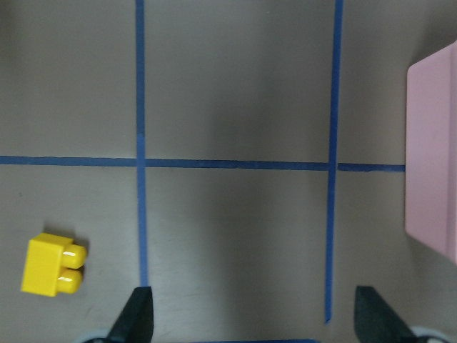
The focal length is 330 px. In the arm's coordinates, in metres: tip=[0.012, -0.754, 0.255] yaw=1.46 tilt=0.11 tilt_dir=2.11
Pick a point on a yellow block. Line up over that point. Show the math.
Yellow block: at (53, 264)
Spot straight below the gripper: (224, 208)
Error right in the picture ≈ -0.199 m
Error up in the picture ≈ -0.052 m
Picture right, in the arm's axes = (cos(yaw), sin(yaw)) = (cos(1.46), sin(1.46)) = (0.111, 0.994)
Picture up, in the arm's axes = (-sin(yaw), cos(yaw)) = (-0.994, 0.111)
Move = error right · picture right + error up · picture up = -0.199 · (0.111, 0.994) + (-0.052) · (-0.994, 0.111) = (0.030, -0.204) m
New position = tip + move = (0.012, -0.754) + (0.030, -0.204) = (0.042, -0.958) m
Distance to move = √(0.030² + (-0.204)²) = 0.206 m
Already lined up (within 0.02 m)? 0.206 ≥ 0.02, so no
